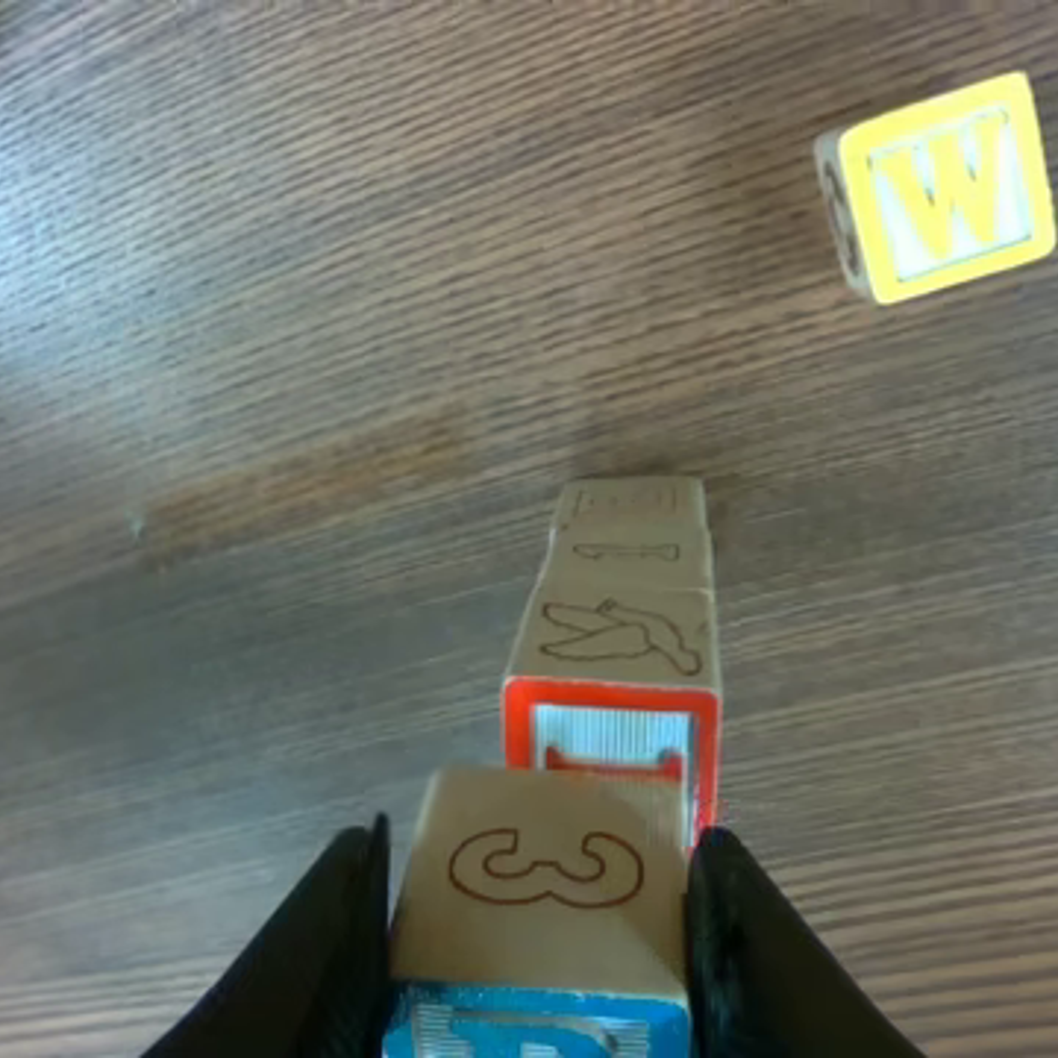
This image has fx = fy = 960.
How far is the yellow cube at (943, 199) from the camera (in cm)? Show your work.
Real size ~ 3.0 cm
Edge pixels: (915, 105), (967, 279)
Size in pixels = sqrt((967 - 915)**2 + (279 - 105)**2) = 182 px
Distance from the camera = focal length * real size / size in pixels = 960 * 3.0 / 182 = 15.8 cm
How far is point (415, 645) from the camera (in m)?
0.234
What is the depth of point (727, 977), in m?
0.072
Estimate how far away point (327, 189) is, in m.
0.198
